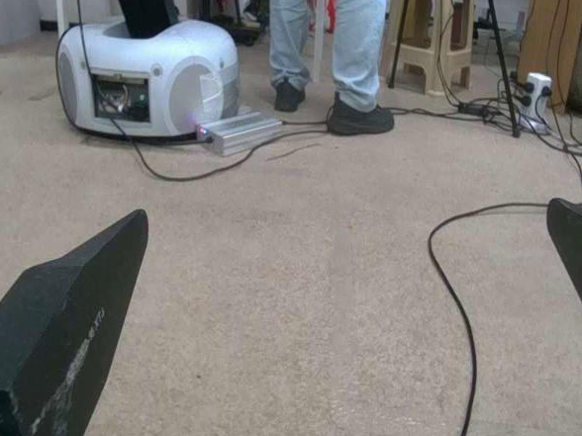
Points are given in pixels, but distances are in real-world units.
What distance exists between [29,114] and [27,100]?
0.590 ft

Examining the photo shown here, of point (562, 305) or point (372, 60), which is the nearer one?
point (562, 305)

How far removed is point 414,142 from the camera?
1627mm

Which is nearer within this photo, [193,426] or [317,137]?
[193,426]

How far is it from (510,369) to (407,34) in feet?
5.795

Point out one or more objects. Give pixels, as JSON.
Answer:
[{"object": "black cable", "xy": [473, 361]}]

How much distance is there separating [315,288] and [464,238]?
0.411 metres

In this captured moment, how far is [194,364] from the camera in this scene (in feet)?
2.459

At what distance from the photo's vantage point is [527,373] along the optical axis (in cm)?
75.8

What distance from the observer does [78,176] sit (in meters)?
1.271

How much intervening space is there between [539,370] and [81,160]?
46.86 inches

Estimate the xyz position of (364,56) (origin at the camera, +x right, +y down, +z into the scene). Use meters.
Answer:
(0.248, -0.408, 1.603)

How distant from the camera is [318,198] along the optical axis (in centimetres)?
123.4

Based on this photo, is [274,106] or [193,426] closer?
[193,426]

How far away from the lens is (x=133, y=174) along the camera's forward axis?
1.301 m

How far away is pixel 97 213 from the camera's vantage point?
111.6cm

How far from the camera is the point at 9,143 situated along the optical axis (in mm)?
1423

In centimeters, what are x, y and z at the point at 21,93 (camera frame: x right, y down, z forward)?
(-102.9, -35.8, 185.8)
